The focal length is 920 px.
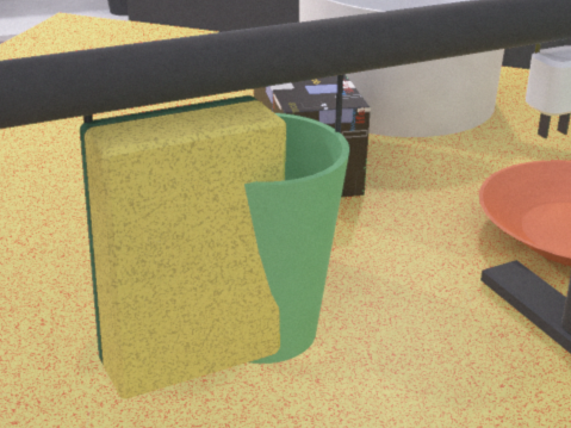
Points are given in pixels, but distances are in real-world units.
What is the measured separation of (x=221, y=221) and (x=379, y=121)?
0.481 m

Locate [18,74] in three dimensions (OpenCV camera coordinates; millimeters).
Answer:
(-93, -49, 322)

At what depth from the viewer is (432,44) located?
39.3cm

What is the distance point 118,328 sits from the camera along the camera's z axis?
14.32 inches

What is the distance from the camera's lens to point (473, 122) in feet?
2.771

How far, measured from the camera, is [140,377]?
37.9 cm

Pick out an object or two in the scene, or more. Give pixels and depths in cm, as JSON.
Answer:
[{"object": "charger", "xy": [560, 85], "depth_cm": 43.1}, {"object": "plate", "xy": [558, 205], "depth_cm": 70.9}, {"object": "sponge", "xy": [179, 240], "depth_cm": 35.8}]

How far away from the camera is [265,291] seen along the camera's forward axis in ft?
1.279

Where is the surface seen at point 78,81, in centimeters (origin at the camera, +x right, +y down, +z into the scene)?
(-7.4, -4.7, 33.0)

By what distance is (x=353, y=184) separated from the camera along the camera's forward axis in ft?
2.356

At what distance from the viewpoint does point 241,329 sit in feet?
1.290

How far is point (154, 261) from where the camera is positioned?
14.05 inches
